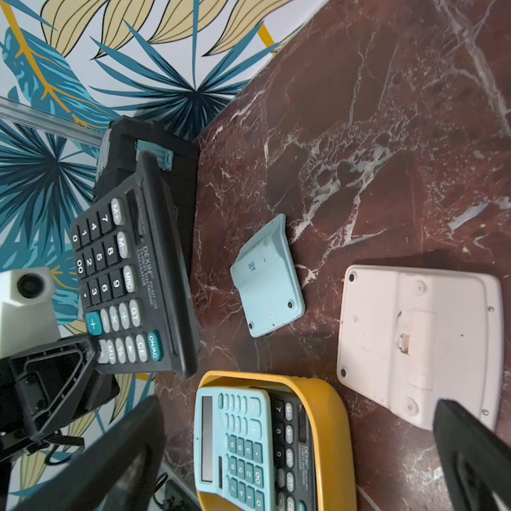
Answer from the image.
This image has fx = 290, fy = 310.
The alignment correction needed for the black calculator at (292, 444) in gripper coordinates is 1 cm left and 23 cm down.
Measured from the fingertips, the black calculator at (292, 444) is 27 cm away.
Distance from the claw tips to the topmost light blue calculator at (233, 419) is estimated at 31 cm.
